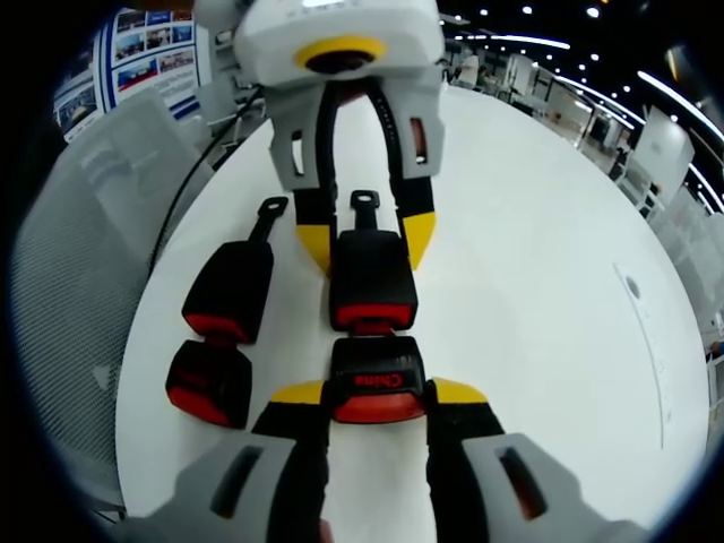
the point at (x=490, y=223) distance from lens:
23.0 centimetres.
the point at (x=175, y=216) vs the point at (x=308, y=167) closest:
The point at (x=308, y=167).
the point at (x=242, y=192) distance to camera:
24.5 centimetres.
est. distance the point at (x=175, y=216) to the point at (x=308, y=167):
23.7 centimetres.
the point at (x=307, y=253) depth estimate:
19.1 centimetres.
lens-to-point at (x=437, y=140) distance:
11.4 centimetres.
